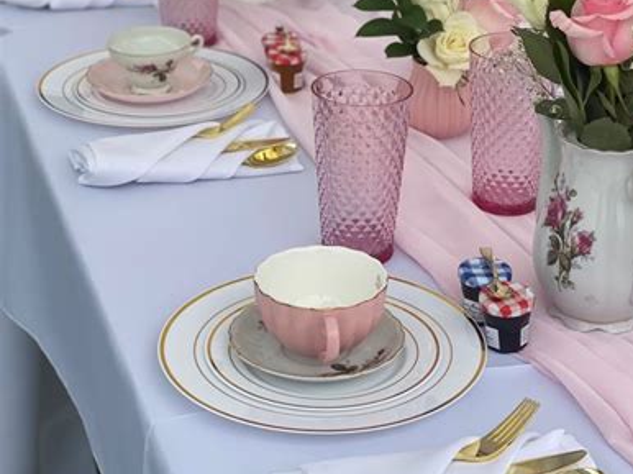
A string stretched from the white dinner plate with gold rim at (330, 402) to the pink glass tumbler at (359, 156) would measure 0.3 m.
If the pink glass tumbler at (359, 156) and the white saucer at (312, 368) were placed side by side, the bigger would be the pink glass tumbler.
